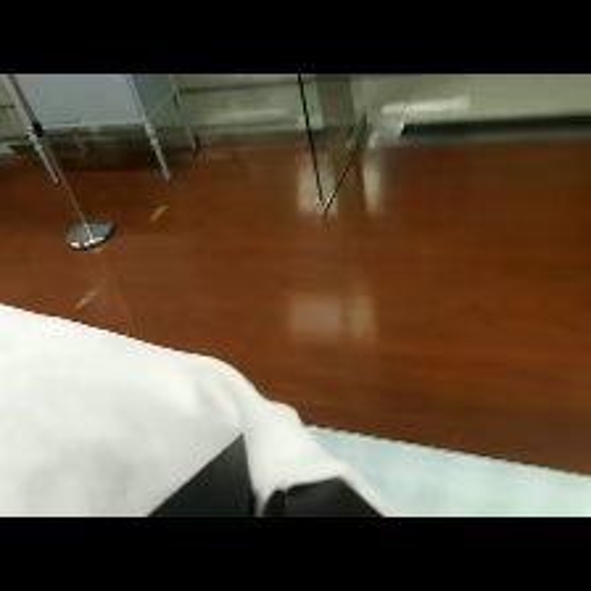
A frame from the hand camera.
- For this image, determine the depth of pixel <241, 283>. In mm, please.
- 2084 millimeters
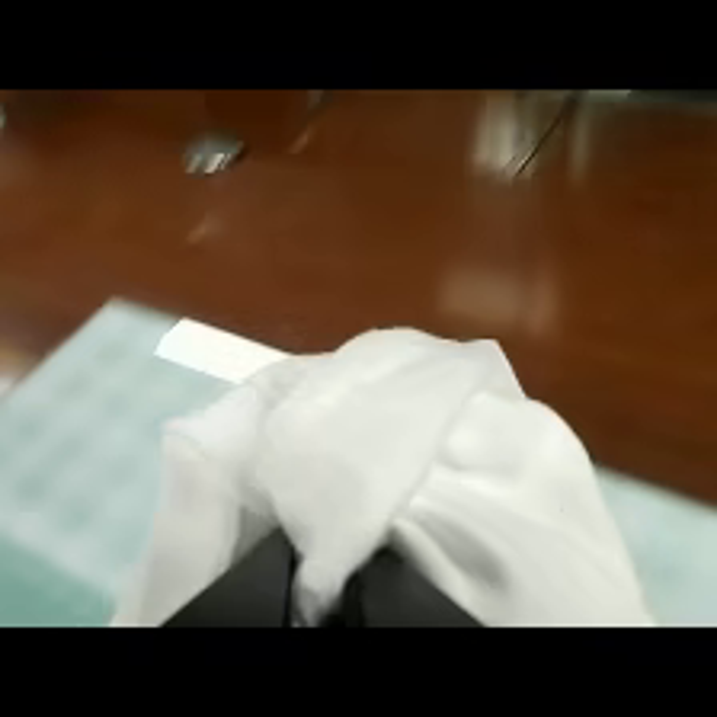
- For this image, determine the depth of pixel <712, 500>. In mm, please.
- 673 millimeters
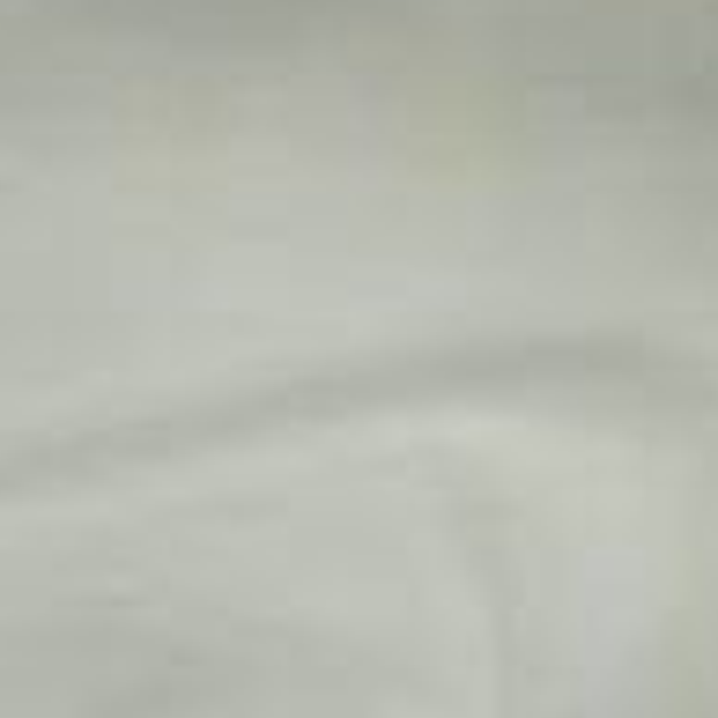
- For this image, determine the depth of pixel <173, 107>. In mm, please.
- 231 millimeters
